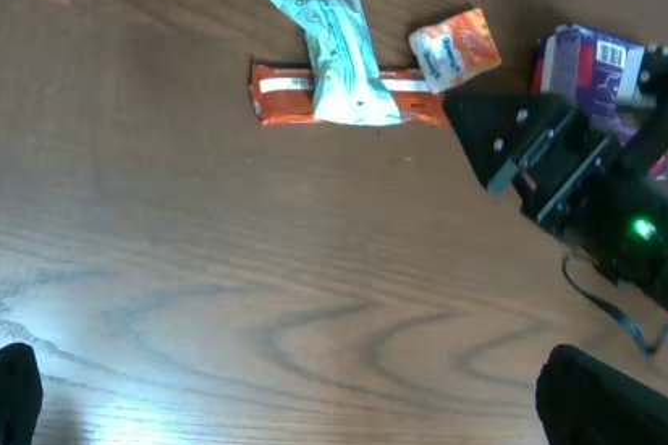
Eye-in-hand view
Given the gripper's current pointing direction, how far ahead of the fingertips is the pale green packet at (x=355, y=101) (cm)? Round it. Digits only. 30
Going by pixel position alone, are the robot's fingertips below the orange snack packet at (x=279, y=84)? yes
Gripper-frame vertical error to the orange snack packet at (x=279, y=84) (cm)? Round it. down by 3
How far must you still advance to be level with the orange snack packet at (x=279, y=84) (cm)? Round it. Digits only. 32
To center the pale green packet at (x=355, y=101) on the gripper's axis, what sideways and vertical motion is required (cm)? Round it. right by 5, then down by 4
